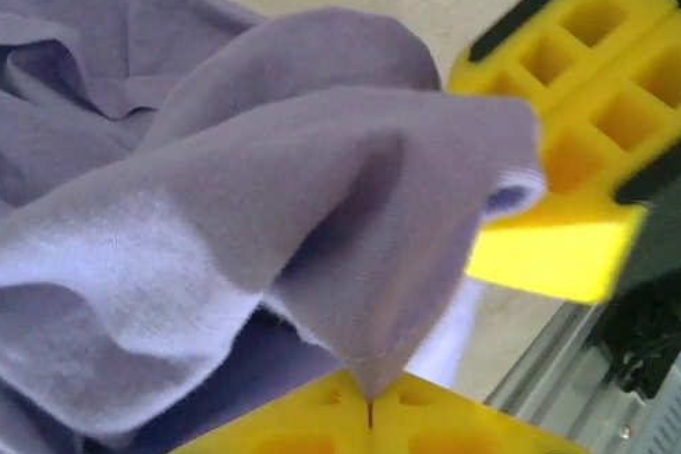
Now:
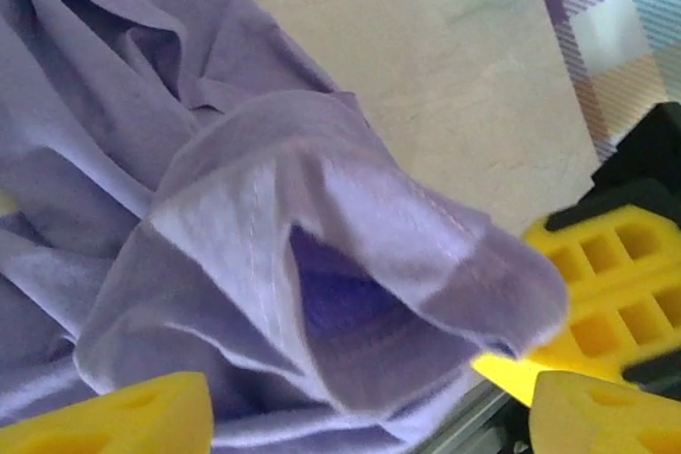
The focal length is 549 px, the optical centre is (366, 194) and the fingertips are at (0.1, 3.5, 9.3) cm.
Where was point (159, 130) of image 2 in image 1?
[74, 158]
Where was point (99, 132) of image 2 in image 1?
[13, 185]
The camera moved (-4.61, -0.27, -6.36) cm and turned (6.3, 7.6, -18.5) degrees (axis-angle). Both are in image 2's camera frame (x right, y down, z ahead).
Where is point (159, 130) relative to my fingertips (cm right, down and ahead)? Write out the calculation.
In image 1: (74, 158)
Lens distortion: small
Without the rotation = (74, 158) rotated by (-6.3, -7.6, 18.5) degrees = (-2, 107)
Parallax in x = -2 - 159 = -161 px
Pixels from centre = -2 - 366 = -368 px
Depth = (focal length * move right - pixels from centre * move ahead) / parallax = (549 * (-4.61) - (-368) * (-6.36)) / (-161) = (-2530.89 - 2340.48) / (-161) = -4871.37 / (-161) = 30.3 cm
Right of the camera = (x - centre x) * depth / focal length = (159 - 366) * 30.3 / 549 = -11.4 cm
Down from the camera = (y - centre y) * depth / focal length = (130 - 194) * 30.3 / 549 = -3.5 cm
Offset = (right, down, depth) - fingertips = (-11.4, -3.5, 30.3) - (0.1, 3.5, 9.3) = (-11.5, -7.0, 21.0) cm
Would the fingertips close on that exact spot? no
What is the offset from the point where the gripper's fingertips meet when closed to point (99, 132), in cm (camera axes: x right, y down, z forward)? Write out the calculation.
In image 1: (13, 185)
Lens distortion: small
Without the rotation = (13, 185) rotated by (-6.3, -7.6, 18.5) degrees = (-82, 112)
Parallax in x = -82 - 99 = -181 px
Pixels from centre = -82 - 366 = -448 px
Depth = (focal length * move right - pixels from centre * move ahead) / parallax = (549 * (-4.61) - (-448) * (-6.36)) / (-181) = (-2530.89 - 2849.28) / (-181) = -5380.17 / (-181) = 29.7 cm
Right of the camera ≈ -14.6 cm
Down from the camera ≈ -3.3 cm
Offset = (right, down, depth) - fingertips = (-14.6, -3.3, 29.7) - (0.1, 3.5, 9.3) = (-14.7, -6.8, 20.4) cm
Would the fingertips close on that exact spot? no
